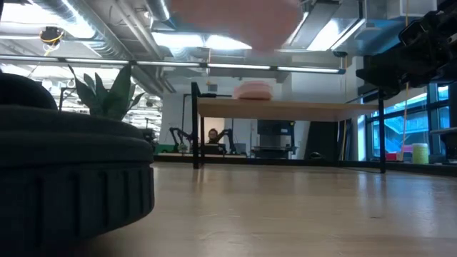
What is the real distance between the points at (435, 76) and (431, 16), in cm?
9.7
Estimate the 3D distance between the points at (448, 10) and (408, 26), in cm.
5.1
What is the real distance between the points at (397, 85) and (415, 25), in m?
0.102
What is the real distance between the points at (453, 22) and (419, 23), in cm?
6.5
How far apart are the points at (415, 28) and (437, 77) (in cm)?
9.3
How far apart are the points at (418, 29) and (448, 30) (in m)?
0.060
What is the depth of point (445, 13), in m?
0.355
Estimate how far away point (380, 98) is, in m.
0.452
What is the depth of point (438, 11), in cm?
35.6
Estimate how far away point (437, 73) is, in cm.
35.2
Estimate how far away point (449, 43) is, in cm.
31.5
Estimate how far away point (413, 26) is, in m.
0.389
